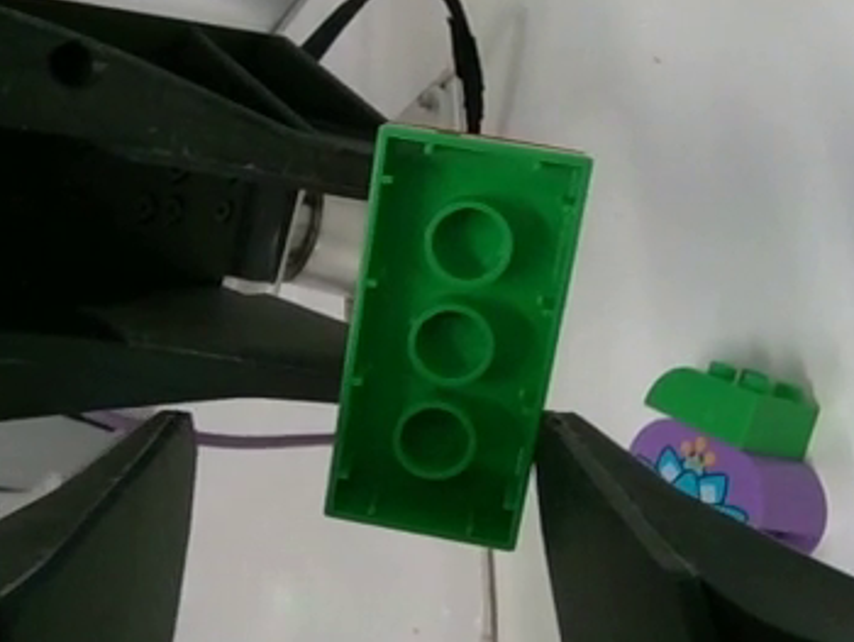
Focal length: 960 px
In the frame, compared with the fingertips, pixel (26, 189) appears higher.
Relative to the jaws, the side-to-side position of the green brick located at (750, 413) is 12.3 cm to the right.
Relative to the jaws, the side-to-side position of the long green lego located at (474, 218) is 1.7 cm to the right.
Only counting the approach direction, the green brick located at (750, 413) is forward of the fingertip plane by 9.1 cm.
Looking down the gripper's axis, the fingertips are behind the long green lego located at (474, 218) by 2.0 cm.
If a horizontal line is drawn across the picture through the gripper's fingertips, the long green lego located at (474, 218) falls above it.
